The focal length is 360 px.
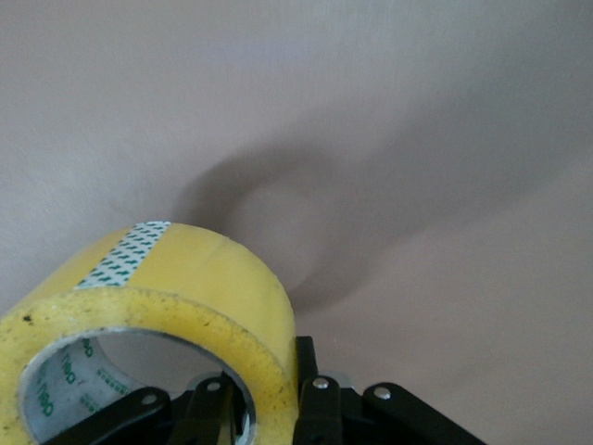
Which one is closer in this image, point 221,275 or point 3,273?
point 221,275

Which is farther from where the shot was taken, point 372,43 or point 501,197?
point 501,197

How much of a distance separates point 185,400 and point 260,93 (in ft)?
0.512

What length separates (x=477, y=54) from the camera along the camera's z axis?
7.71 inches

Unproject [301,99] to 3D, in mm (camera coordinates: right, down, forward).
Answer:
(2, -70, 202)

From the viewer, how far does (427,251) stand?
234 millimetres

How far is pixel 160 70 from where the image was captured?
0.639ft

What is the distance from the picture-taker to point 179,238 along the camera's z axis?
0.137 meters

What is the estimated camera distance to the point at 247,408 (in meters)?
0.126

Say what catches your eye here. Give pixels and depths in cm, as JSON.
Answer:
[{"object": "tape", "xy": [177, 307], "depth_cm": 10.9}]

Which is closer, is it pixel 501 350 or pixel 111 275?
pixel 111 275

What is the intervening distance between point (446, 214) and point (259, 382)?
16.0 cm

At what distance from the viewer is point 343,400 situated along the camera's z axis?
0.116 metres

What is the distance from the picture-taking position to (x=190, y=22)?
0.188 m

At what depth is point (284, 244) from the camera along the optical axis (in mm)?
229

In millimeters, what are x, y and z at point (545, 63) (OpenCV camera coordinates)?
(138, -90, 198)

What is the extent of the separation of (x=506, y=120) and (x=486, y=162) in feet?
0.085

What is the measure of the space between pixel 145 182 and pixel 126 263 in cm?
11.0
